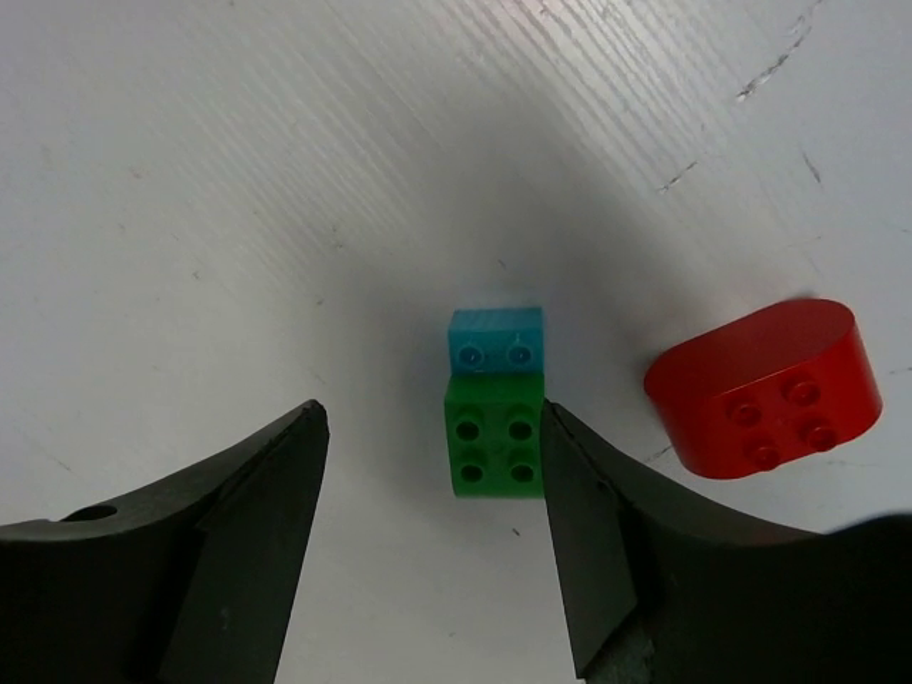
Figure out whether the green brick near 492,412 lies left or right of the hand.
Right
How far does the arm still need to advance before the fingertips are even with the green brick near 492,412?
~0.013 meters
